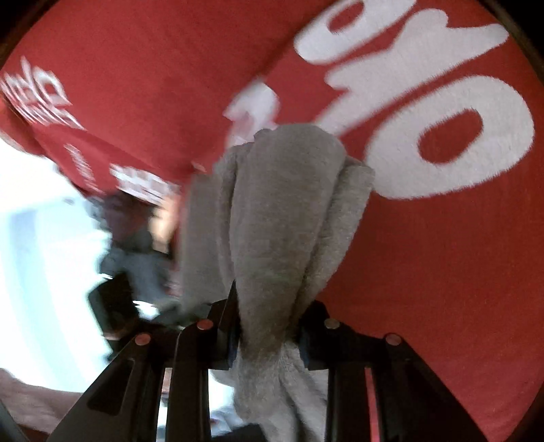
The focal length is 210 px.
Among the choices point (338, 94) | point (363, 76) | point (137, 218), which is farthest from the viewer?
point (137, 218)

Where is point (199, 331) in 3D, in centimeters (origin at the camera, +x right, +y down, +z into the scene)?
(-2.7, 4.0, 7.5)

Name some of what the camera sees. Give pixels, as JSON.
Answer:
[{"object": "bright floor", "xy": [40, 255]}, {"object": "red blanket", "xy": [442, 272]}]

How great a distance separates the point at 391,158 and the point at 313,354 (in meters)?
0.12

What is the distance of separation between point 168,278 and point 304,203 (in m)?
1.04

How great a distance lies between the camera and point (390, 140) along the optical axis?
11.1cm

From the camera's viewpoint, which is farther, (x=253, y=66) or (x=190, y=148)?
(x=190, y=148)

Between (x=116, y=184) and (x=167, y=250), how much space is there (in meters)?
0.37

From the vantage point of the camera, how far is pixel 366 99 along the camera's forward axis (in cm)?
11.6

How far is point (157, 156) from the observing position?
0.41 m

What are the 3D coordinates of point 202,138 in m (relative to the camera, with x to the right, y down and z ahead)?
(-0.120, -0.173, 0.354)

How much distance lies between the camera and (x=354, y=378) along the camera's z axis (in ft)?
0.16

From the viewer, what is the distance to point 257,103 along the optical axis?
0.22m

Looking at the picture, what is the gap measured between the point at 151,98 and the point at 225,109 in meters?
0.11

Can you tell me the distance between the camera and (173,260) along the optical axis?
0.88 m

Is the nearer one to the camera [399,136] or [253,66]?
[399,136]

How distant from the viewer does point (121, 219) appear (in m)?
0.80

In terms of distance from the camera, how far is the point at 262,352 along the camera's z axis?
8.9cm
